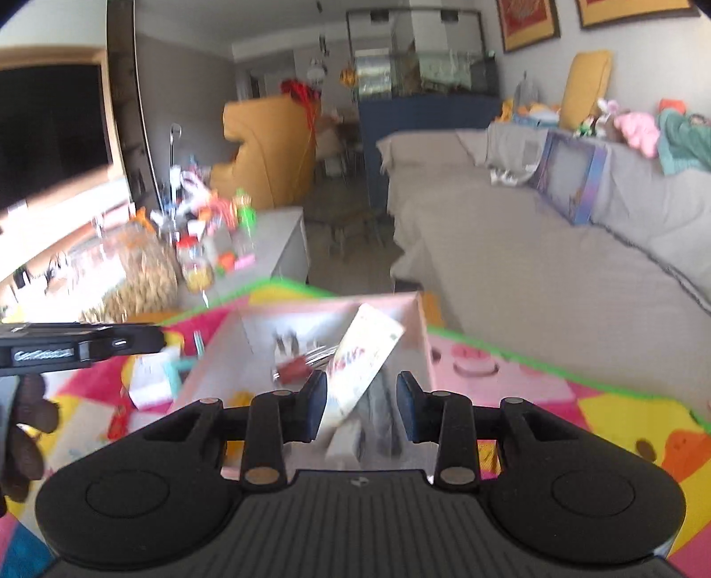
- measured depth of the point at 410,252: 968mm
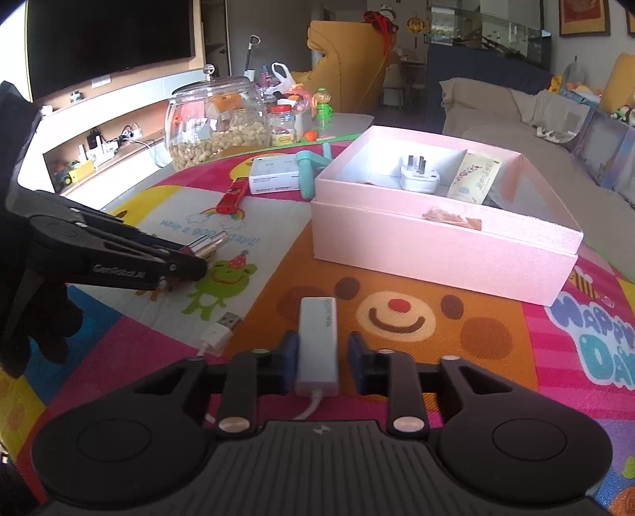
- measured depth of the white USB adapter near 318,343: 136mm
